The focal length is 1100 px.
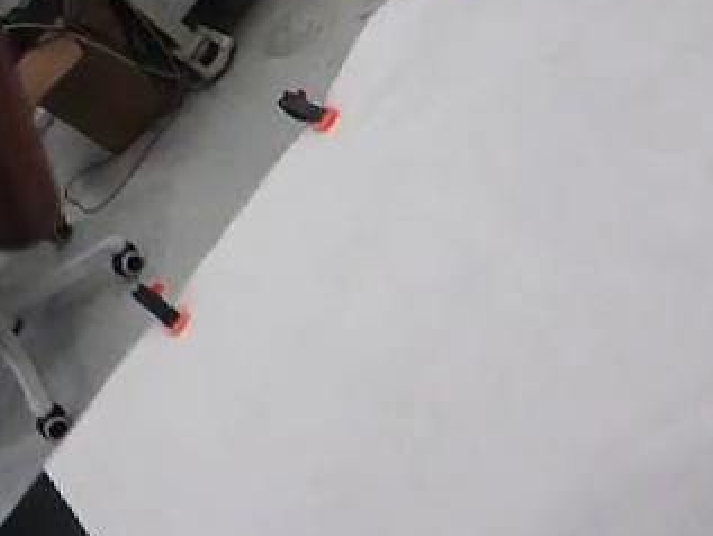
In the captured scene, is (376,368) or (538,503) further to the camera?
(376,368)

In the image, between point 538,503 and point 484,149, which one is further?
point 484,149

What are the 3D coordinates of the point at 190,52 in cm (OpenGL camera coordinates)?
(-34.3, 44.2, -230.9)

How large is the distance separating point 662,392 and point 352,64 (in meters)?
0.36

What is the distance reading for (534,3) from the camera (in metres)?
0.64

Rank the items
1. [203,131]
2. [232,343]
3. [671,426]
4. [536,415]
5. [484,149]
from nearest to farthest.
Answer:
[671,426]
[536,415]
[484,149]
[232,343]
[203,131]

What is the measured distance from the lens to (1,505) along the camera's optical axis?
228.5 cm

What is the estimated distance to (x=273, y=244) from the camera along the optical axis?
2.247ft

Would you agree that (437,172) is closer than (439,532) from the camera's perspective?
No

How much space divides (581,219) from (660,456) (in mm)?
135

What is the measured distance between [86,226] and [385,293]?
193.8 centimetres

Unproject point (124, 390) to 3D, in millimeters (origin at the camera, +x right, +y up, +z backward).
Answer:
(-149, -79, -710)

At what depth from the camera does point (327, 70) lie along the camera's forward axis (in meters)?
2.07

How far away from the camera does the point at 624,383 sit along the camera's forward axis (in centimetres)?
46.9

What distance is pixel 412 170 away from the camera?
63.3 cm

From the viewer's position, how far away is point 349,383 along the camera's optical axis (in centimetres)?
57.8

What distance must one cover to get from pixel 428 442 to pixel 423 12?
1.002 feet

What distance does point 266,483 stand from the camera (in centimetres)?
58.0

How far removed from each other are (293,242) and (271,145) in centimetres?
142.2

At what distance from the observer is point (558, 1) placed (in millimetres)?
625

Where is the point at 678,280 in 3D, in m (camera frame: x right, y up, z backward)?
(0.139, -0.005, -0.479)

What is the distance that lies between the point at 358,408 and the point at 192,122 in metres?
1.83

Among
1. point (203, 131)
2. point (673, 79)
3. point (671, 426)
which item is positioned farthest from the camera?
point (203, 131)
